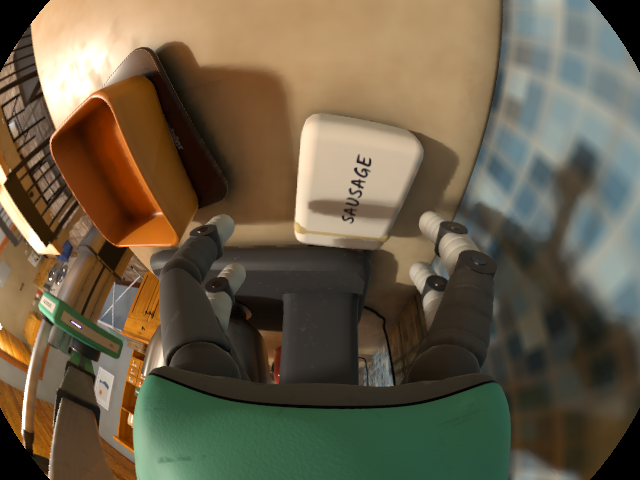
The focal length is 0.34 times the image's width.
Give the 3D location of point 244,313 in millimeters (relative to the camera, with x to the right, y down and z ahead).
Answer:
(-124, 121, 330)

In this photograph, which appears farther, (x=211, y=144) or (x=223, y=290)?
(x=211, y=144)

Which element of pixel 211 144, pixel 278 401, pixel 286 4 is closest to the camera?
pixel 278 401

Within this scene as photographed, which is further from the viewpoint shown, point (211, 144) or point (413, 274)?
point (211, 144)

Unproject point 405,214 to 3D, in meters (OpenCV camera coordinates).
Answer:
(0.093, -0.028, 0.224)

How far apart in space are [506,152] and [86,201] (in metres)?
0.401

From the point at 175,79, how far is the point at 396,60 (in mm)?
174

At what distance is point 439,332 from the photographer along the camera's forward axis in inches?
1.82

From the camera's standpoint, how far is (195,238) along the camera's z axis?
0.313ft

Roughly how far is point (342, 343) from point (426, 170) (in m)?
0.212

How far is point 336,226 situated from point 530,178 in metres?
0.165

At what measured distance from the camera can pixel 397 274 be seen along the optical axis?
0.313 m

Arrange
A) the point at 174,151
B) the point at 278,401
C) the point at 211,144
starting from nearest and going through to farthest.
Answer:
the point at 278,401, the point at 174,151, the point at 211,144

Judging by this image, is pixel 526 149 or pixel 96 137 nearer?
pixel 526 149

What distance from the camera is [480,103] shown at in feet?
0.406

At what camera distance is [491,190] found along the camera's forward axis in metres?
0.150

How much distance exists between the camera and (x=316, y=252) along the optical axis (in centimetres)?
24.7

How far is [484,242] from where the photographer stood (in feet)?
0.547

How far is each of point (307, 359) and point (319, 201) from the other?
0.598 ft

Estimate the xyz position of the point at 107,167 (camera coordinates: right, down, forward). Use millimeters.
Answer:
(-230, -78, 146)

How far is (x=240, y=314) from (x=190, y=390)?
320 millimetres

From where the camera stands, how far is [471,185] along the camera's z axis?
0.182 metres

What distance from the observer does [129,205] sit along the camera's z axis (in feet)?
0.614
